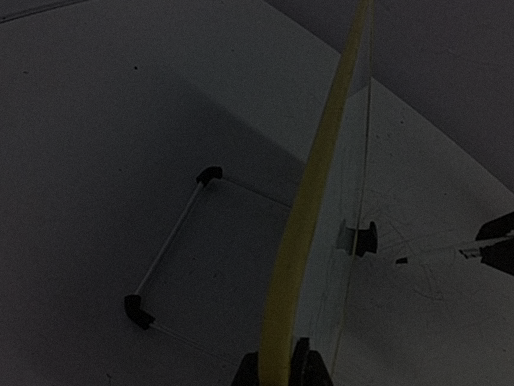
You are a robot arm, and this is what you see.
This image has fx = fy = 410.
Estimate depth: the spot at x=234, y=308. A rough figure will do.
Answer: 12 inches
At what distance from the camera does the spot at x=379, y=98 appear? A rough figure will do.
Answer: 24 inches
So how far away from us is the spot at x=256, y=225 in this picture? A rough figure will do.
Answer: 14 inches
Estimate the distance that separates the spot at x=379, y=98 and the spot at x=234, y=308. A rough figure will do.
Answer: 17 inches
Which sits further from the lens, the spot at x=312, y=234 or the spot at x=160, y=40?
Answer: the spot at x=160, y=40
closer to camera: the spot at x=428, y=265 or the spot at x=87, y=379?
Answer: the spot at x=87, y=379
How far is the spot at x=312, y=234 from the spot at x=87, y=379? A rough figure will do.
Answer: 8 inches
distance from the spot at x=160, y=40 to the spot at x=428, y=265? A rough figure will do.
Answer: 16 inches
